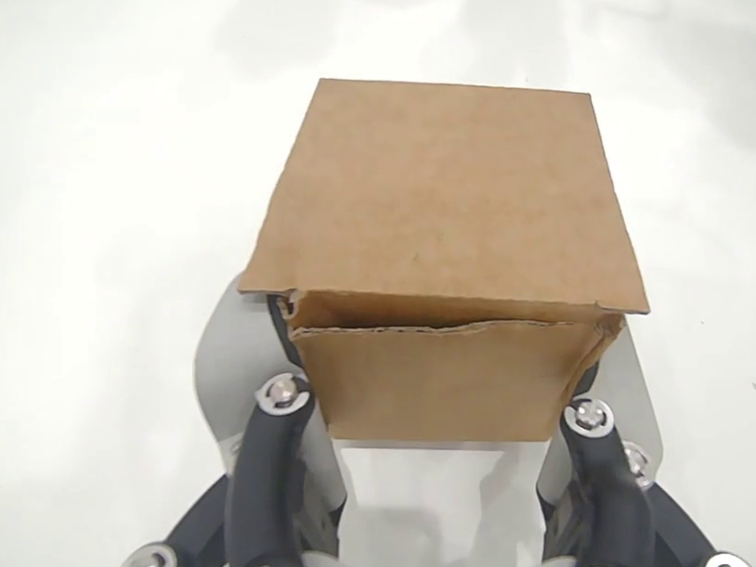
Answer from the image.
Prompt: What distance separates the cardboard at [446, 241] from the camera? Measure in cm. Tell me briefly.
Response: From the lens, the cardboard at [446, 241] is about 10.0cm away.

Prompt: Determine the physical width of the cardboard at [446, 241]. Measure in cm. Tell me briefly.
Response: Width-wise, the cardboard at [446, 241] comes in at 8.6cm.

